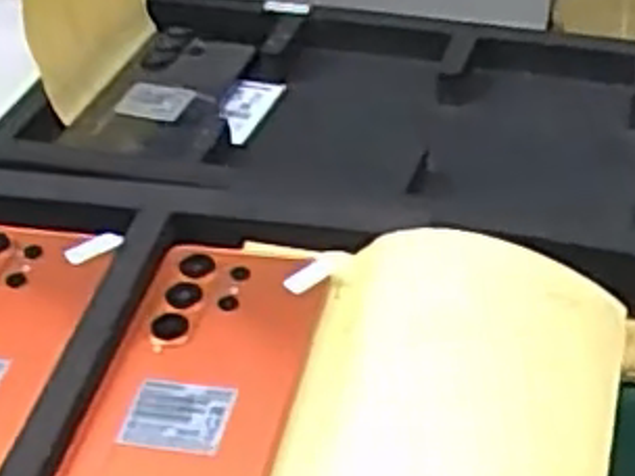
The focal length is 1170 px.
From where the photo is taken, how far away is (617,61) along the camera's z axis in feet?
2.420

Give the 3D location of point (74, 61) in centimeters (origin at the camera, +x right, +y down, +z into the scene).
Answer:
(-15.6, -11.3, 75.5)

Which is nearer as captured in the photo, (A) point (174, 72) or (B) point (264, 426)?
(B) point (264, 426)

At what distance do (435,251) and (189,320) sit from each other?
0.370 feet

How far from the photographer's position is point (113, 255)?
547mm

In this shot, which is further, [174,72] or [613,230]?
[174,72]

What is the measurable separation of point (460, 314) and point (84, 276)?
17.4 centimetres

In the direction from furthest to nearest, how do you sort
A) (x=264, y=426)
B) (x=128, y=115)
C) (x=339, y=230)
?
(x=128, y=115)
(x=339, y=230)
(x=264, y=426)

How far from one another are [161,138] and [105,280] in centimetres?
18.9

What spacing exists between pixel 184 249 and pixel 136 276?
0.083 ft

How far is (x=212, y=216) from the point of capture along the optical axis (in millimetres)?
555

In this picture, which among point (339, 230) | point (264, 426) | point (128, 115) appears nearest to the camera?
point (264, 426)

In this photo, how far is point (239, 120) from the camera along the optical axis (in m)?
0.749

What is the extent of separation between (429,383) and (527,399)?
0.139 feet

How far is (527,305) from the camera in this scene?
0.498 meters

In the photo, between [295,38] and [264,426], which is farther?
[295,38]

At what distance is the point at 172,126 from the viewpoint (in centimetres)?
71.8

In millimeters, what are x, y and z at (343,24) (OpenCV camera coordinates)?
(18, -146, 803)

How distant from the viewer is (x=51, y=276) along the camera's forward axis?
1.770 feet

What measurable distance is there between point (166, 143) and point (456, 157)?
0.173 metres

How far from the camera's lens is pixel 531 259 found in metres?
0.507

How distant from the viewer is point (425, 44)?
2.562 feet

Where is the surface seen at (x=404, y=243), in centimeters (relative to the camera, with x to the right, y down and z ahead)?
(3.9, 0.2, 52.6)
